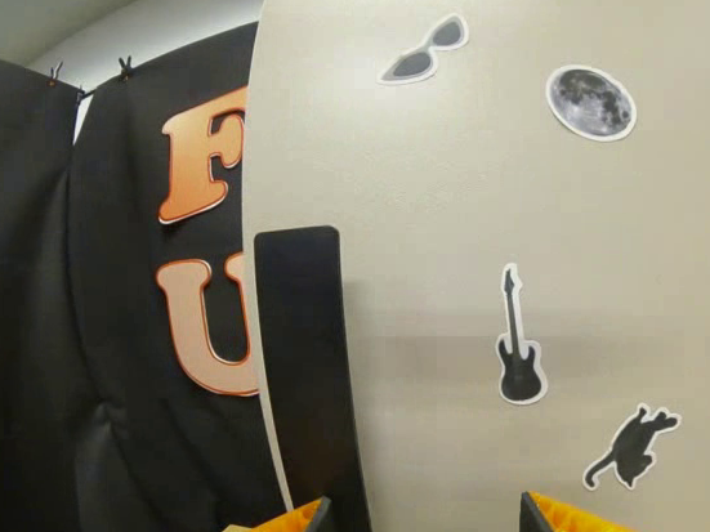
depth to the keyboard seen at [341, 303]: Keyboard not found
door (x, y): [546, 331]
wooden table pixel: Not visible
